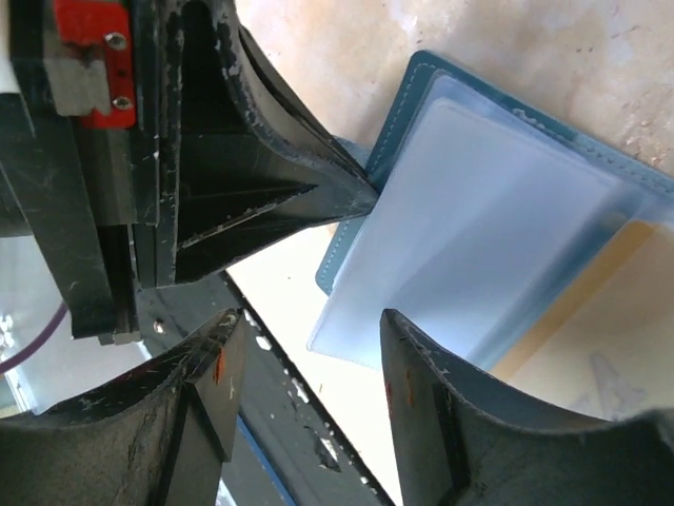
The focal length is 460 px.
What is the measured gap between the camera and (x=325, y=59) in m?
0.181

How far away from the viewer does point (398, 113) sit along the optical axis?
0.517 ft

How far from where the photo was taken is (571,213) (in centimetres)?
13.3

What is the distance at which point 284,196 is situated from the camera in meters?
0.137

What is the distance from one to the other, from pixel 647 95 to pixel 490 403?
94mm

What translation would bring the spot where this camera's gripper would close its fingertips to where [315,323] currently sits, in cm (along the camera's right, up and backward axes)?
(-0.1, -1.1, -6.3)

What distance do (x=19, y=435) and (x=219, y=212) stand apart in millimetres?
93

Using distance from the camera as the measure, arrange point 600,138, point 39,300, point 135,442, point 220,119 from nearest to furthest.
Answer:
1. point 135,442
2. point 220,119
3. point 600,138
4. point 39,300

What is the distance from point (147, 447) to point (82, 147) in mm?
45

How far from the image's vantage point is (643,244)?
0.121 m

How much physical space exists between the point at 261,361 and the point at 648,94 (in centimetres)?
20.3

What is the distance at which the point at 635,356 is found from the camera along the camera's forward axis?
129 millimetres

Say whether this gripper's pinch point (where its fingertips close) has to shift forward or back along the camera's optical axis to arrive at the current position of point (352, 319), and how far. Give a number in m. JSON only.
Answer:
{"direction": "forward", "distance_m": 0.038}

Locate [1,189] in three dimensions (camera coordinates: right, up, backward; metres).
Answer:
(-0.060, 0.011, -0.079)

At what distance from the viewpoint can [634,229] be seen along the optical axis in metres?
0.120

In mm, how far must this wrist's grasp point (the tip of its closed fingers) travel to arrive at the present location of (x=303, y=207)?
37

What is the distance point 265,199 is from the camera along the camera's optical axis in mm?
135

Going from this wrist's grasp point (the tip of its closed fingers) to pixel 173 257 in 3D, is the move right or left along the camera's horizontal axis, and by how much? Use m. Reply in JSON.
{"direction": "left", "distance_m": 0.034}

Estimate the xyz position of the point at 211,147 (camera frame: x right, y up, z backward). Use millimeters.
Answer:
(-30, 25, -108)

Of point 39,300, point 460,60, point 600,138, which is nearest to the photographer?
point 600,138

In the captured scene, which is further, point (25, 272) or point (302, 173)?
point (25, 272)

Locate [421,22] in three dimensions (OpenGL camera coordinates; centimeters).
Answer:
(2.8, 7.7, -15.2)

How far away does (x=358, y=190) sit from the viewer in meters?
0.154

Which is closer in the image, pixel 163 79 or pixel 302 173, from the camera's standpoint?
pixel 163 79

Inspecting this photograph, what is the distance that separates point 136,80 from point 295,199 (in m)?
0.087

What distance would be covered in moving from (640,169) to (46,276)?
0.504m
